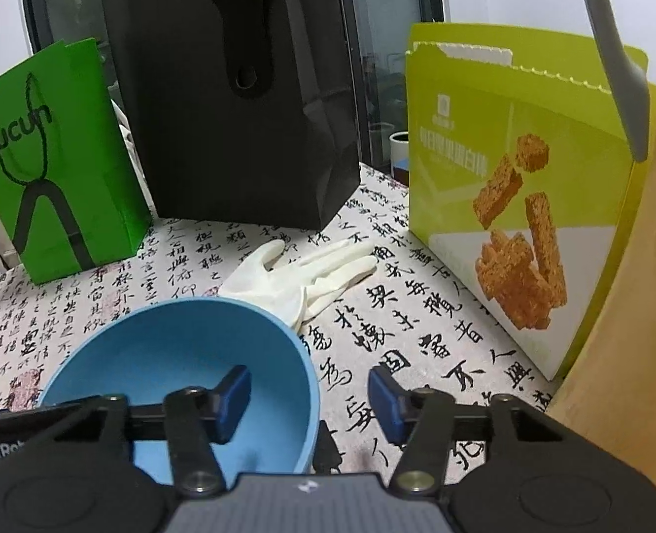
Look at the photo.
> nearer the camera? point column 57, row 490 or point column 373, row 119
Point column 57, row 490
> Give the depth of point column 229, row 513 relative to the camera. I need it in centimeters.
~4 cm
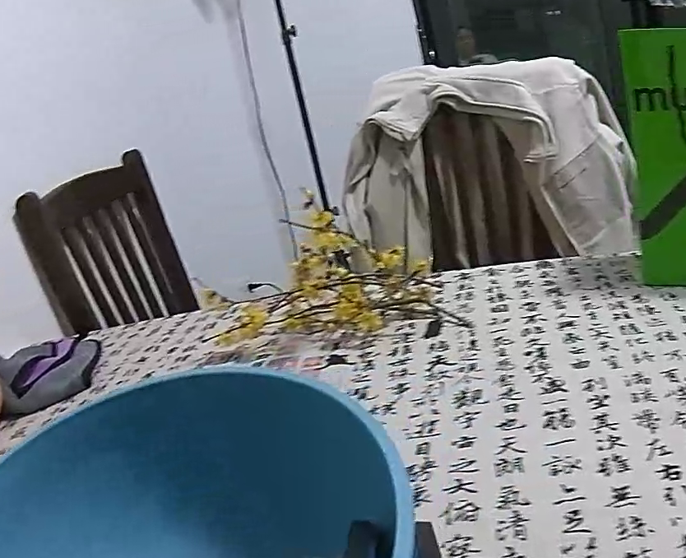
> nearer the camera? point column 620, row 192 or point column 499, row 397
Point column 499, row 397
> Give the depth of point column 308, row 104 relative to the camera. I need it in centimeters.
~184 cm
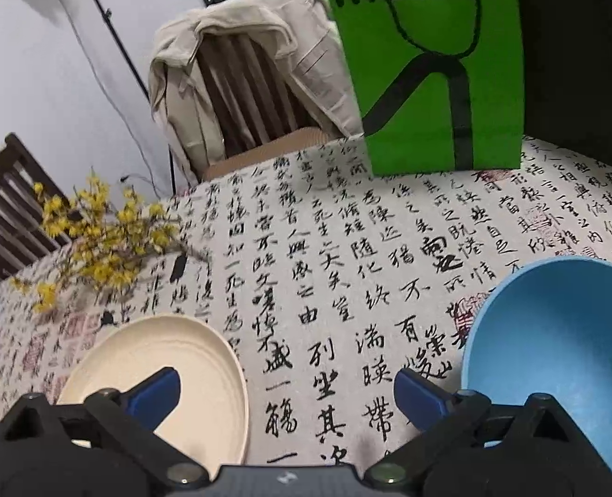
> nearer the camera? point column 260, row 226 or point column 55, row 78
Point column 260, row 226
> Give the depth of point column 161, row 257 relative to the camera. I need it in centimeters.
~39 cm
